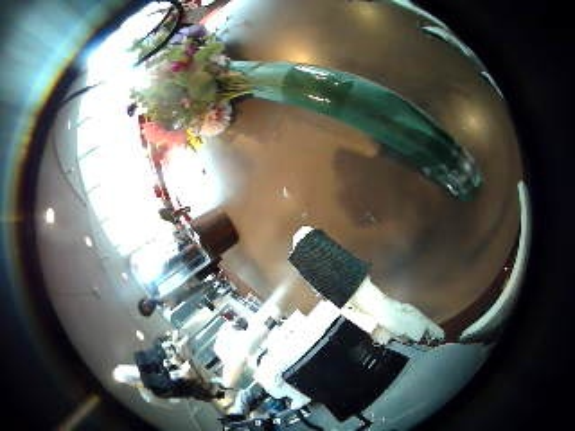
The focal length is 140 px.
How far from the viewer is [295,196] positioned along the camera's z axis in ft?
0.595

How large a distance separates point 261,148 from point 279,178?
5.0 cm

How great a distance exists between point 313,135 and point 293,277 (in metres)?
0.267

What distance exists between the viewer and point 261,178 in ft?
0.664

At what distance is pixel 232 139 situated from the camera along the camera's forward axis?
0.653 feet

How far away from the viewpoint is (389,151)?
9.6 centimetres

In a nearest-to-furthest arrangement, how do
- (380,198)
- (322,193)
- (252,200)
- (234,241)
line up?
(380,198) → (322,193) → (252,200) → (234,241)

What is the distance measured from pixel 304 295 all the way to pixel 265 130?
0.340 metres

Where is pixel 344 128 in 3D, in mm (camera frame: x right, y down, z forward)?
(58, -80, 111)

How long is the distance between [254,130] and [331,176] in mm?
123

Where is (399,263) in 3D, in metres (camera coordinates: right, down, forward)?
(0.144, 0.063, 0.128)

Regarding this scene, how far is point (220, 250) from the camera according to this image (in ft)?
0.999

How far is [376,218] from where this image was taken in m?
0.129

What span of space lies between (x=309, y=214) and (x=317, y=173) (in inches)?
2.25

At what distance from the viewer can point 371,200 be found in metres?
0.125

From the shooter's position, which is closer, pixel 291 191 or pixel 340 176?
pixel 340 176

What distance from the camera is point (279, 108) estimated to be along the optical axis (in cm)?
13.5

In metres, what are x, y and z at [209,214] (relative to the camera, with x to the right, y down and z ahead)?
(-0.184, 0.006, 0.313)

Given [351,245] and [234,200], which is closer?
[351,245]

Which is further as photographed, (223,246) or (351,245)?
(223,246)

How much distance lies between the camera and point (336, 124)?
0.113 meters

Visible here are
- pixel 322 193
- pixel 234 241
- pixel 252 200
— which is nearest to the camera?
pixel 322 193

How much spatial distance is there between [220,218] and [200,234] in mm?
63
